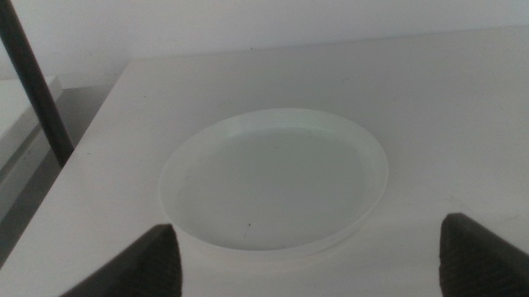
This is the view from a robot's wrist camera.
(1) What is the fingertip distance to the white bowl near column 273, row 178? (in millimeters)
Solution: Approx. 252 mm
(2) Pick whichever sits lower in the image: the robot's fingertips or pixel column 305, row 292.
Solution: Pixel column 305, row 292
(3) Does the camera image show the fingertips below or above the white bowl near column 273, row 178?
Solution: Below
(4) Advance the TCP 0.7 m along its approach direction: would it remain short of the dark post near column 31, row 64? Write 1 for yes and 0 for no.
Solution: 0
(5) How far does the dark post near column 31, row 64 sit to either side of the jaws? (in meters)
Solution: Left 0.242 m
